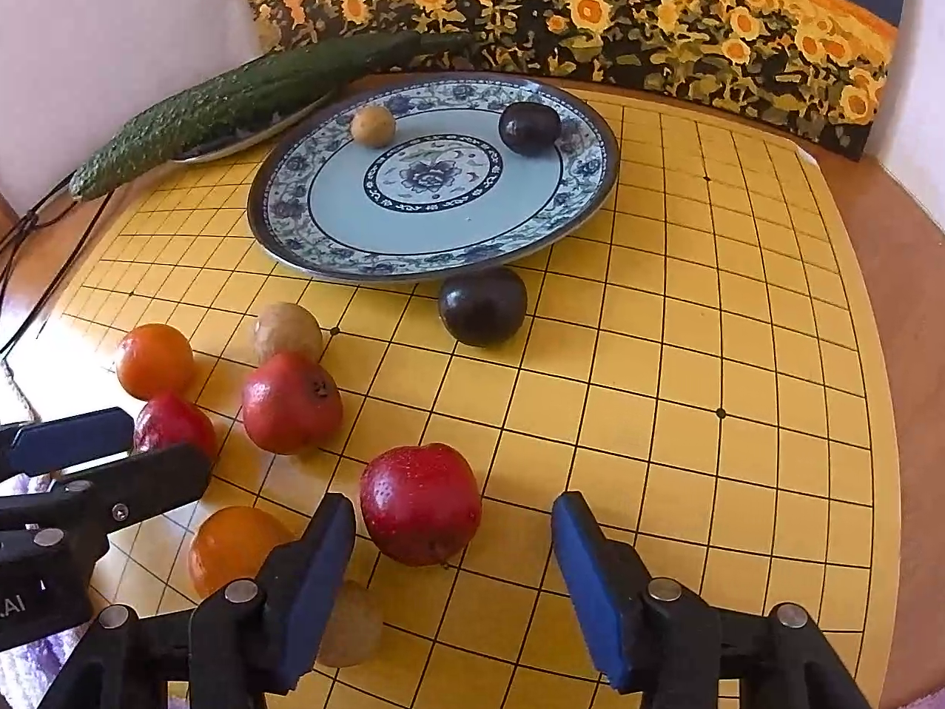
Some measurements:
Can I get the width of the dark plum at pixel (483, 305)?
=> 29 millimetres
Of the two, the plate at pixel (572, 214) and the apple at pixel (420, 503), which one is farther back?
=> The plate
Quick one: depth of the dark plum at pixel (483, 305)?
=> 141 millimetres
